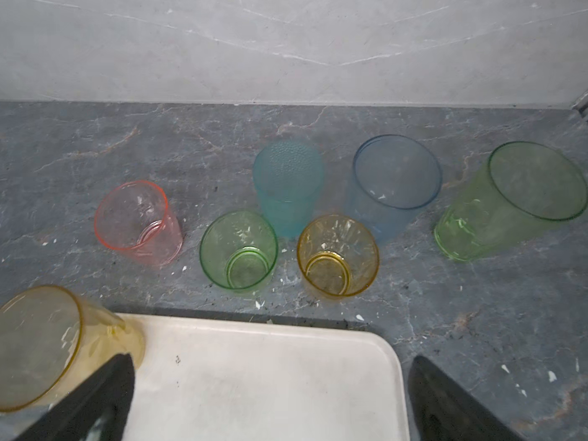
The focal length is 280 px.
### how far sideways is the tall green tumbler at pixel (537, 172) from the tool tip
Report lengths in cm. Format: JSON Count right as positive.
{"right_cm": 26.5}

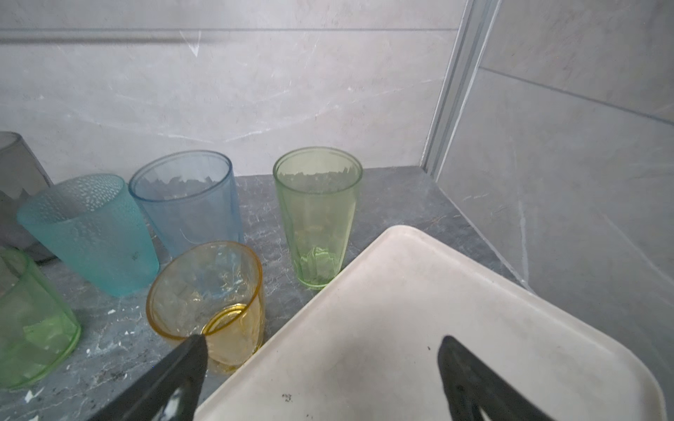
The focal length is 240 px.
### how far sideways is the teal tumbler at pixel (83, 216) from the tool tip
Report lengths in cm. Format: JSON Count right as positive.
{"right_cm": -21.1}

